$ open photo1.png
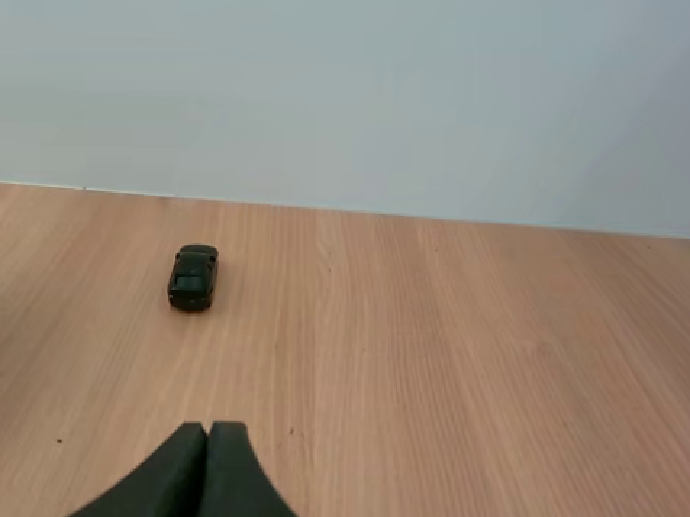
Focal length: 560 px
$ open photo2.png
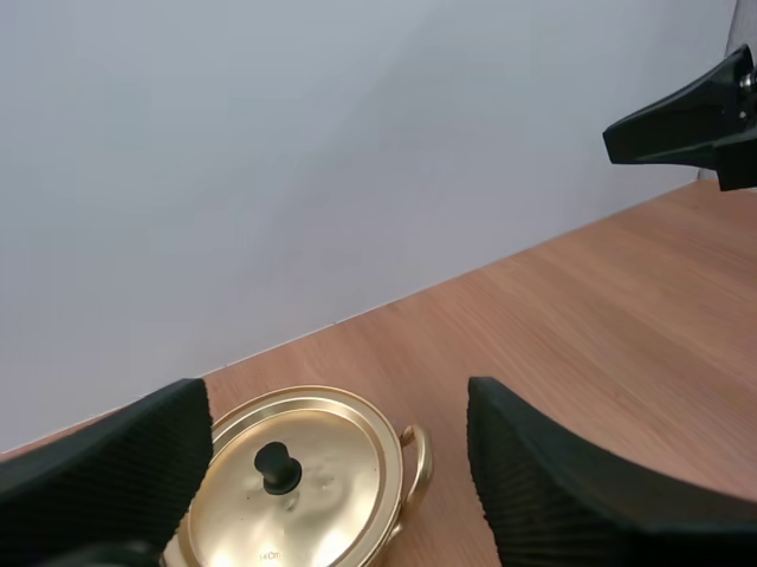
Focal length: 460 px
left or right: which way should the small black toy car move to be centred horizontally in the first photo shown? Right
